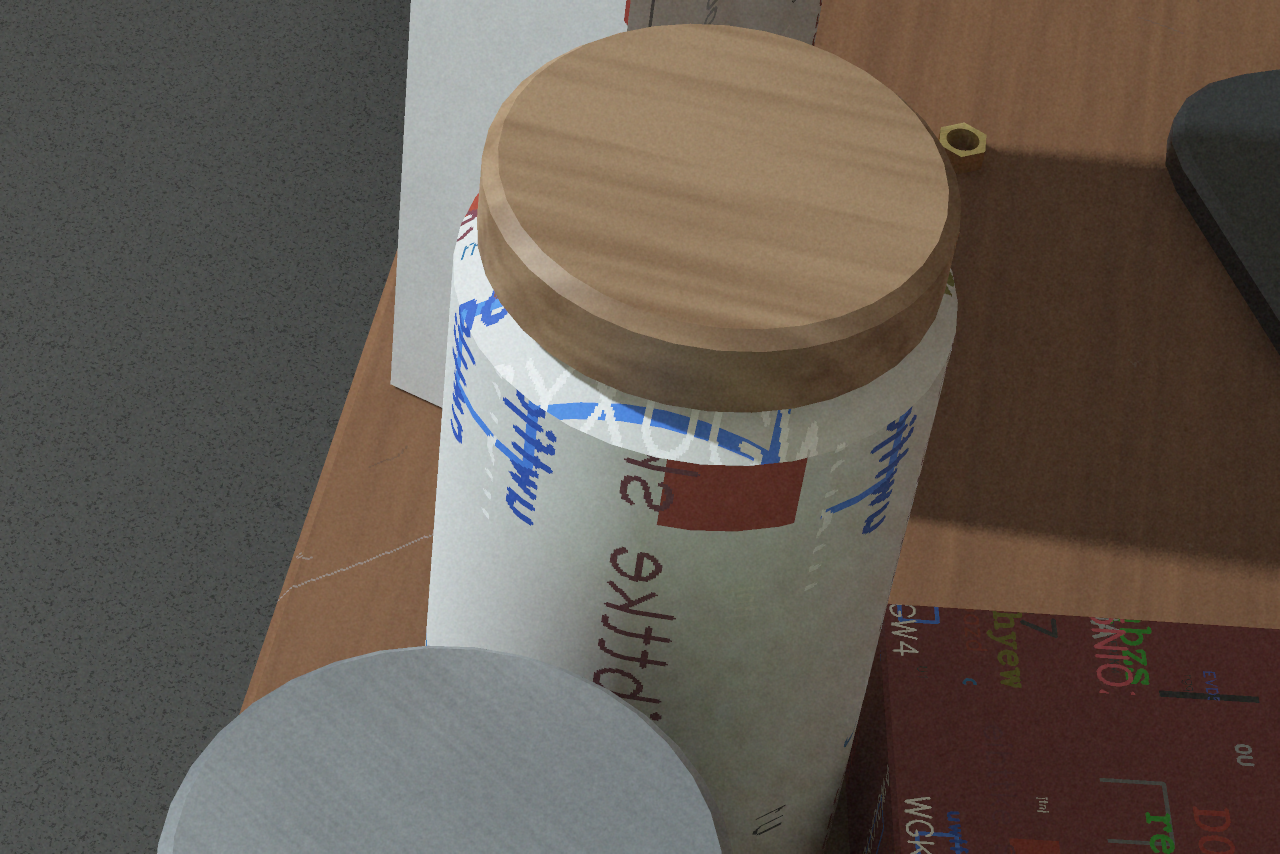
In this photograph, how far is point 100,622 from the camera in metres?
1.28

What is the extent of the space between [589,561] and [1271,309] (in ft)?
0.75

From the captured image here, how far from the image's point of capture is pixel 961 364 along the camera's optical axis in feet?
1.85

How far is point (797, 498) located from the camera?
38.0 cm

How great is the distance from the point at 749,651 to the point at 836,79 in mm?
79

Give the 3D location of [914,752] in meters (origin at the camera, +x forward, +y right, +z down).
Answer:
(0.450, 0.043, 0.050)

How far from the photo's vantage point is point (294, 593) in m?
0.51

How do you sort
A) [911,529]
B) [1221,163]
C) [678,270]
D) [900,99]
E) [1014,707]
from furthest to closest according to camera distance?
[1221,163]
[911,529]
[1014,707]
[900,99]
[678,270]

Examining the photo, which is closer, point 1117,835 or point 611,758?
point 611,758

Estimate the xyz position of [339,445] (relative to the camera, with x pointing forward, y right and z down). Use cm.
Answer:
(53.4, -5.5, 0.3)

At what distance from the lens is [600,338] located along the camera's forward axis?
1.197 feet

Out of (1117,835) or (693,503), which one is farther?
(1117,835)

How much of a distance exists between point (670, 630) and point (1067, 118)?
0.26 m

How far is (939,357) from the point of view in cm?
38.8

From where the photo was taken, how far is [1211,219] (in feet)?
1.94

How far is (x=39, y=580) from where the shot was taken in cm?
129.4

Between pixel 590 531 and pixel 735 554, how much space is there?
0.02m
